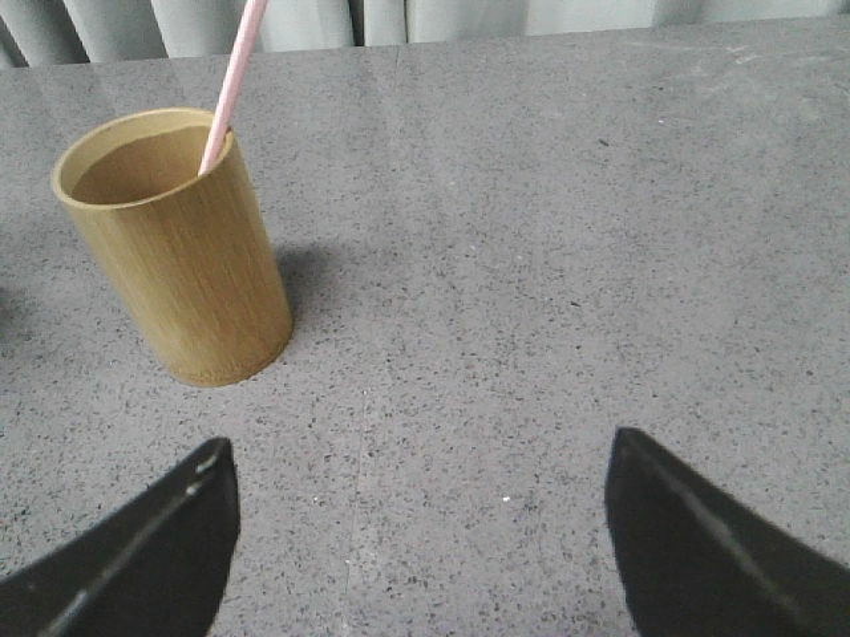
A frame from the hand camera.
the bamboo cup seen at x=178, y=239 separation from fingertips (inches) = 8.3
